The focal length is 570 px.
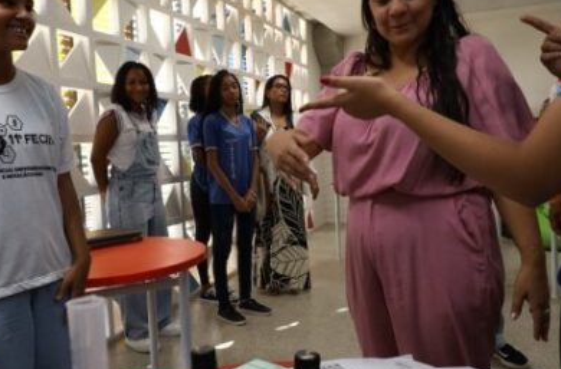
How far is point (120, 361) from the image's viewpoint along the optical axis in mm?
3013

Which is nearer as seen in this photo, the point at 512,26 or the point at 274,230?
the point at 274,230

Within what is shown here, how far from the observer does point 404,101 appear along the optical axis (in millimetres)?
843

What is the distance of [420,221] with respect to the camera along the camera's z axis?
114 cm

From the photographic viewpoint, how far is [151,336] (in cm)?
231

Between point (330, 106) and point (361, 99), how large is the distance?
54mm

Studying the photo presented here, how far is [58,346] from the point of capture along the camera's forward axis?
4.68ft

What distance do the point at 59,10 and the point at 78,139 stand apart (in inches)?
26.7

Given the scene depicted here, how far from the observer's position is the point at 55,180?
4.79 ft

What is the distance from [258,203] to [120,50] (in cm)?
142

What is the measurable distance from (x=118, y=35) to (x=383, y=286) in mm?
2752

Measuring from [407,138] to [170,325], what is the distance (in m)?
2.66

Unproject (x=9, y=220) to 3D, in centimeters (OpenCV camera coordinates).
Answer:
(-64, 8, 132)

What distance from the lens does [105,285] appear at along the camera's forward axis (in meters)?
1.70

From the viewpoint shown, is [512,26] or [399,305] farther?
[512,26]

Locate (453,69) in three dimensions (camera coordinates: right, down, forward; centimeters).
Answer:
(35, -23, 116)

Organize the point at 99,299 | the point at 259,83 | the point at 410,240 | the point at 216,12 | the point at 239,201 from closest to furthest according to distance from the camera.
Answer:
the point at 99,299, the point at 410,240, the point at 239,201, the point at 216,12, the point at 259,83

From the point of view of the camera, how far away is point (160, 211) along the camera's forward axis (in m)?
3.35

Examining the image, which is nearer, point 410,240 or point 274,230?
point 410,240

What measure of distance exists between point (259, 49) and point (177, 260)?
13.7 ft

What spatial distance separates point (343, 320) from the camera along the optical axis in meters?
3.54

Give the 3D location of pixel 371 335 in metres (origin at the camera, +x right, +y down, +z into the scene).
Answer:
(0.20, 0.33, 1.25)

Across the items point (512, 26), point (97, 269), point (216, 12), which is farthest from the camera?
point (512, 26)
